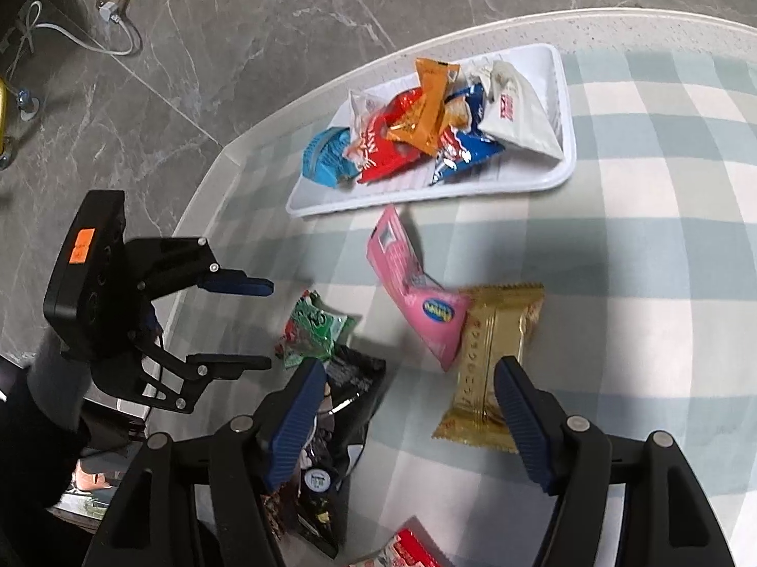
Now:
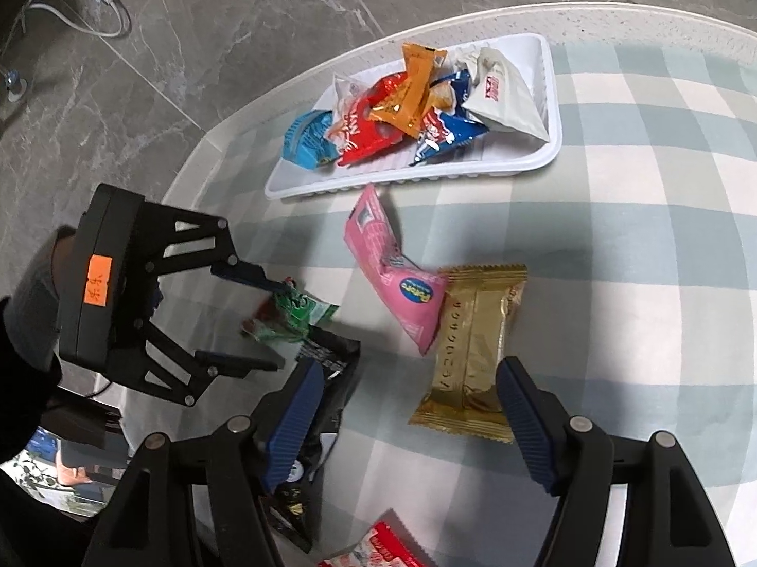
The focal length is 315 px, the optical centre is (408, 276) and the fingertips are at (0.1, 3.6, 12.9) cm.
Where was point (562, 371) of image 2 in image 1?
[577, 386]
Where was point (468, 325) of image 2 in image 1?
[488, 343]
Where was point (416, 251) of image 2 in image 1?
[437, 270]
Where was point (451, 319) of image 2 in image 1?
[471, 337]
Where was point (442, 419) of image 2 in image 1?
[463, 433]
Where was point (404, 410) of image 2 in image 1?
[428, 424]
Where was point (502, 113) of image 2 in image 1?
[517, 133]
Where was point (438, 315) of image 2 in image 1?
[460, 333]
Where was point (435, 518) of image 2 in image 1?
[456, 525]
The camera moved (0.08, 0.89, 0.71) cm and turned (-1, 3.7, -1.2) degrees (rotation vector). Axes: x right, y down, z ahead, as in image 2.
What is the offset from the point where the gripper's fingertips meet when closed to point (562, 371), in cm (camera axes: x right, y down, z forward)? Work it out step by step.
In image 1: (577, 386)
Lens distortion: too large to triangulate
Depth by eye ≈ 14.1 cm
Right of the camera ≈ 7.8 cm
Down from the camera ≈ 4.8 cm
Offset = (right, down, depth) − fingertips = (7.8, 4.8, 14.1) − (0.1, 3.6, 12.9) = (7.7, 1.2, 1.2) cm
Between the fingers? no
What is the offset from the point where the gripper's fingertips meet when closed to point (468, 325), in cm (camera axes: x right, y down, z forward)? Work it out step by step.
In image 1: (488, 343)
Lens distortion: too large to triangulate
Depth by eye ≈ 15.2 cm
Right of the camera = (x − centre x) × depth / focal length = (468 − 408) × 15.2 / 315 = 2.9 cm
Down from the camera = (y − centre y) × depth / focal length = (325 − 276) × 15.2 / 315 = 2.4 cm
Offset = (right, down, depth) − fingertips = (2.9, 2.4, 15.2) − (0.1, 3.6, 12.9) = (2.8, -1.2, 2.3) cm
Between the fingers? no
